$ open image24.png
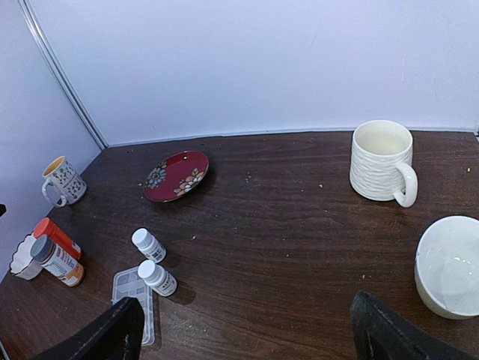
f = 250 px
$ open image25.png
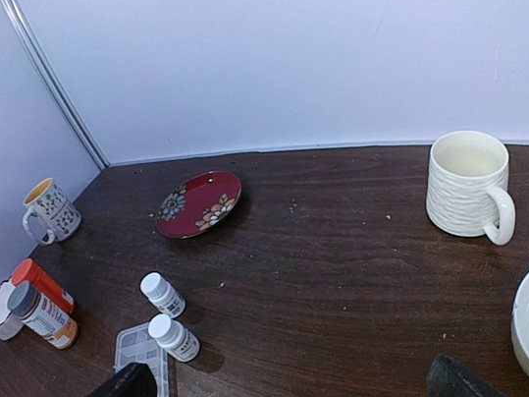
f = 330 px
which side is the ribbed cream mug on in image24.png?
right

